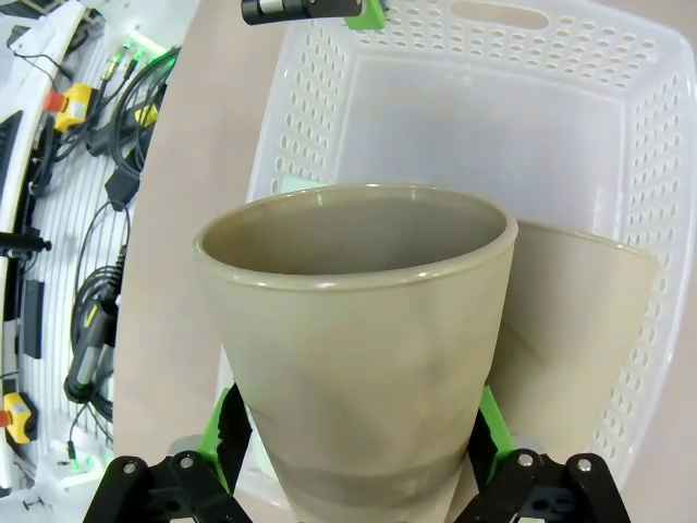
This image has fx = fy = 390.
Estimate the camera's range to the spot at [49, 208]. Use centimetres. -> 61.2cm, roughly.
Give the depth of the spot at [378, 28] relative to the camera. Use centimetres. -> Around 19.4cm.
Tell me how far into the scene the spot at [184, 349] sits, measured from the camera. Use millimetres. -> Approximately 304mm.
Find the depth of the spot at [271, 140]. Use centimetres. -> I'd estimate 18.3cm.
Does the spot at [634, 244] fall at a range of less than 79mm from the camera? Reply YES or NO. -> NO
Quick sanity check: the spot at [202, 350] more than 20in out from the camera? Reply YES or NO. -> NO
